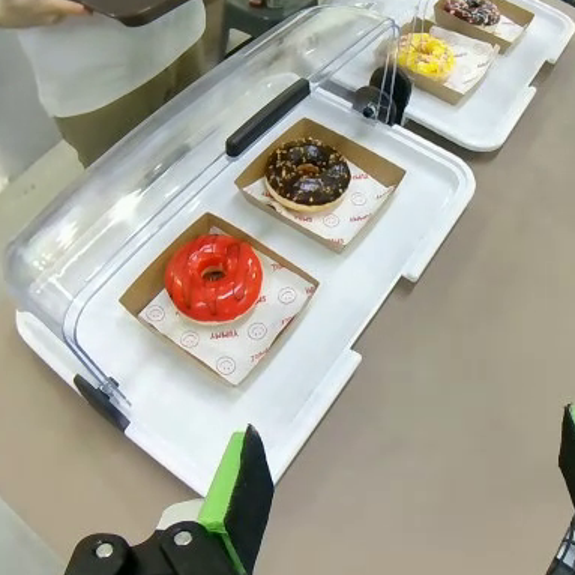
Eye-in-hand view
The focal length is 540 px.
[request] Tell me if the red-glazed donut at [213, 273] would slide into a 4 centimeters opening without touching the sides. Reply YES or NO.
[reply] NO.
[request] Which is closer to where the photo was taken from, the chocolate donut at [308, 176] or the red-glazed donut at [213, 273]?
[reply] The red-glazed donut.
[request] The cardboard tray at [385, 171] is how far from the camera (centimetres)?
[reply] Approximately 60.7 centimeters.
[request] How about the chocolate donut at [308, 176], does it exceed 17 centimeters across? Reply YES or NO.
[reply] NO.
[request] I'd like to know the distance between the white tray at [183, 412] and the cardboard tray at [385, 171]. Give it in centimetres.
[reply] Approximately 33.6 centimeters.
